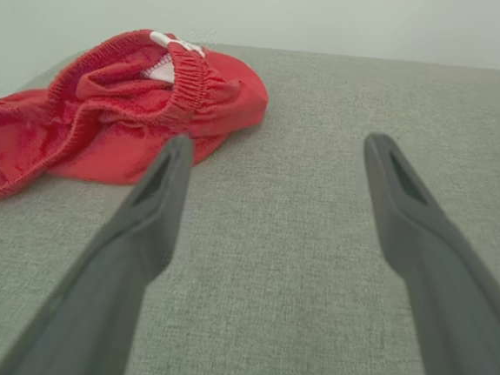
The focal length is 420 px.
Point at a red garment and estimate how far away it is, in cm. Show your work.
Location: (150, 89)
Opposite edges: (78, 57), (117, 182)
Size in pixels = sqrt((117 - 78)^2 + (182 - 57)^2) = 131 px
Actual size ≈ 8.2 cm
Distance from the camera = focal length * actual size / size in pixels = 420 * 8.2 / 131 = 26.3 cm
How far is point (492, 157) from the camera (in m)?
0.294
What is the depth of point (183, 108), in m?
0.239
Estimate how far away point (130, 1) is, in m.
0.647
